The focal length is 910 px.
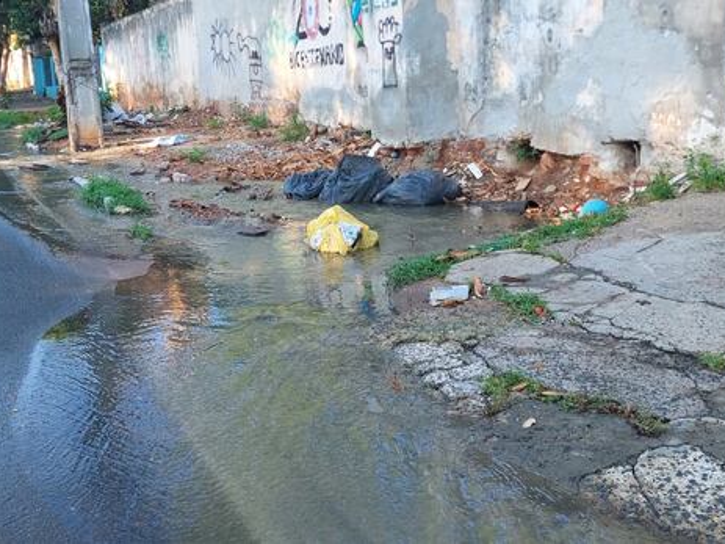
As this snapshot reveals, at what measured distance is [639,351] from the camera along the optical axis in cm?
470

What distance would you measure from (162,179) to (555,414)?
9.05m

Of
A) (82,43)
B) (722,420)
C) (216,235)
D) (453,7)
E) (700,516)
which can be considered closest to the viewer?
(700,516)

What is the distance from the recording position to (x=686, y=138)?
7858 millimetres

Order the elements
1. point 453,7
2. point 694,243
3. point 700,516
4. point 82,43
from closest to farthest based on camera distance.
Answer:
1. point 700,516
2. point 694,243
3. point 453,7
4. point 82,43

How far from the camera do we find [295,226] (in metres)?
8.87

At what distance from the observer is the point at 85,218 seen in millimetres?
9481

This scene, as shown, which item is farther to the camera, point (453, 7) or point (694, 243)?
point (453, 7)

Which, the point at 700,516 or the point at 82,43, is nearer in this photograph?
the point at 700,516

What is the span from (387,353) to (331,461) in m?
1.27

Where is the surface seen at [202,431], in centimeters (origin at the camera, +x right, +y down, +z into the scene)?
(-73, 73, 409)

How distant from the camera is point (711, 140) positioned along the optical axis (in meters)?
7.65

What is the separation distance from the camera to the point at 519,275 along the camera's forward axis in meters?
6.18

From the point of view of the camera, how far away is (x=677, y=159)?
7996 mm

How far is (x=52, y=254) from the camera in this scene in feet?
25.3

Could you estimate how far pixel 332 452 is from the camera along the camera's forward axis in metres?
3.87

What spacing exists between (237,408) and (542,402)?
4.65 ft

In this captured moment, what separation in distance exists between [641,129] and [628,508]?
18.2ft

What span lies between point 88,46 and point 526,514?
1536 cm

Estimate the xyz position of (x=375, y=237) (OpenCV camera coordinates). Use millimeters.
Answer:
(103, -299, 7943)

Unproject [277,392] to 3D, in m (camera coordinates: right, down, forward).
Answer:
(-0.42, 0.60, 4.53)

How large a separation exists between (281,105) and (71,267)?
968 cm
